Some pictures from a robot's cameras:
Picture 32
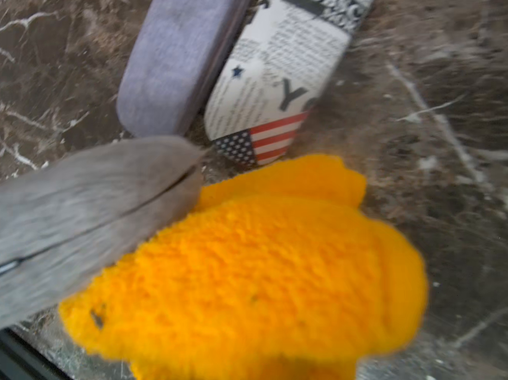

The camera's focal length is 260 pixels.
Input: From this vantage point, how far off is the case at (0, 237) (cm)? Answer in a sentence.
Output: The case at (0, 237) lies at roughly 4.9 cm from the camera.
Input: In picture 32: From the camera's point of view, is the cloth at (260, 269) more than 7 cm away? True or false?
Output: false
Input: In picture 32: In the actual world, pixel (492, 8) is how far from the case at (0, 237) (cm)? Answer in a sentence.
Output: Measured point to point, pixel (492, 8) and the case at (0, 237) are 24.3 cm apart.
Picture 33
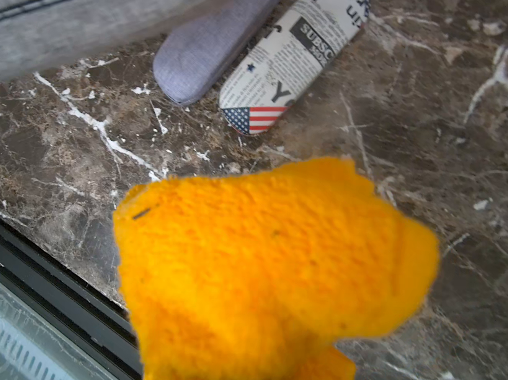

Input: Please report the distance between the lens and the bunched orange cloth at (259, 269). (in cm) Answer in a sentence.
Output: In this image, the depth of the bunched orange cloth at (259, 269) is roughly 6.4 cm.
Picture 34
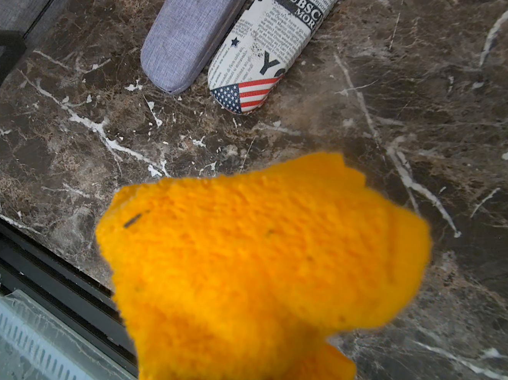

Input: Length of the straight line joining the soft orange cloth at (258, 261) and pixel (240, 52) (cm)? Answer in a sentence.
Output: Going straight from the soft orange cloth at (258, 261) to pixel (240, 52) covers 21.2 cm.
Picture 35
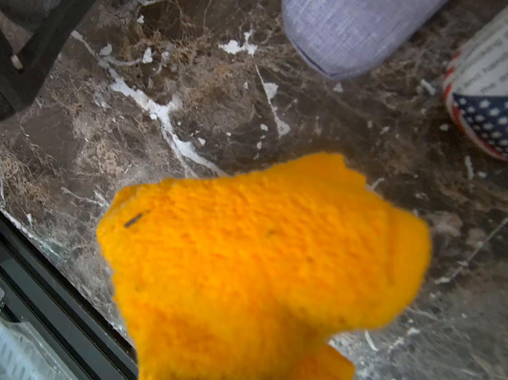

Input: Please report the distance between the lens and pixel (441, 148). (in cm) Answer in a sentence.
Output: From the look of it, pixel (441, 148) is 14.4 cm from the camera.
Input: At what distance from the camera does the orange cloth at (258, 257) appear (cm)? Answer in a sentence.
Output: From the look of it, the orange cloth at (258, 257) is 6.3 cm from the camera.
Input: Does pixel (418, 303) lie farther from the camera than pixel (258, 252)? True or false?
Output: true
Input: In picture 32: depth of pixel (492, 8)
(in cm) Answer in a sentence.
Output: Looking through the camera, pixel (492, 8) is about 16.7 cm away.
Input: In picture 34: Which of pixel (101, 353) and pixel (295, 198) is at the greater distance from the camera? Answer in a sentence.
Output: Between pixel (101, 353) and pixel (295, 198), the one lying at greater depth is pixel (101, 353).
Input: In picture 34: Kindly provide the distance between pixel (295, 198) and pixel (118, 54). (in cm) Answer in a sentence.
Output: Pixel (295, 198) and pixel (118, 54) are 32.4 cm apart.
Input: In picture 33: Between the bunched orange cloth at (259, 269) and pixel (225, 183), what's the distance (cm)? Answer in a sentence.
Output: The bunched orange cloth at (259, 269) and pixel (225, 183) sit about 2.4 cm from each other.
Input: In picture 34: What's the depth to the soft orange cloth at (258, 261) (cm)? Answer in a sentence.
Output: The distance from the camera to the soft orange cloth at (258, 261) is 6.3 cm.
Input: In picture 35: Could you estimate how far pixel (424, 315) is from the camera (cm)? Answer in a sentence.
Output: From the look of it, pixel (424, 315) is 15.1 cm from the camera.
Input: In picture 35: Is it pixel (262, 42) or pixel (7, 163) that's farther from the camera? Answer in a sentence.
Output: Of pixel (262, 42) and pixel (7, 163), the one sitting further away is pixel (7, 163).
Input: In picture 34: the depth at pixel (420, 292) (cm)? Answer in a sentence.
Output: Looking through the camera, pixel (420, 292) is about 23.6 cm away.
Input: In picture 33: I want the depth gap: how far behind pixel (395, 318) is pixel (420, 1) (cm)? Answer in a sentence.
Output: Depth-wise, pixel (420, 1) exceeds pixel (395, 318) by 20.0 cm.
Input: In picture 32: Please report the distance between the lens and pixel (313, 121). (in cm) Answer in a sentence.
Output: Seen from the camera, pixel (313, 121) lies at a depth of 18.5 cm.
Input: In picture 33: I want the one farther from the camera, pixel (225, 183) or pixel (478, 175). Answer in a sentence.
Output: Checking pixel (225, 183) against pixel (478, 175), the farther from the camera turns out to be pixel (478, 175).
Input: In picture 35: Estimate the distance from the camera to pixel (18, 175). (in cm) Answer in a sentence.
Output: Pixel (18, 175) appears at a camera distance of 21.0 cm.
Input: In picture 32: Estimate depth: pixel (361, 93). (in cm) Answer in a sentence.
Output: The camera is separated from pixel (361, 93) by 17.9 cm.
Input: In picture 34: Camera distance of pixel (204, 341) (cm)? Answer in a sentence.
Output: Measured from the camera, pixel (204, 341) is 6.1 cm away.
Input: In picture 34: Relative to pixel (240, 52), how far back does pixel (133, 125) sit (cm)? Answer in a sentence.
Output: Measured from the camera, pixel (133, 125) sits behind pixel (240, 52) by 5.3 cm.
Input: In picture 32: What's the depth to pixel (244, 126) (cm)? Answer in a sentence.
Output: The estimated depth of pixel (244, 126) from the camera is 16.2 cm.
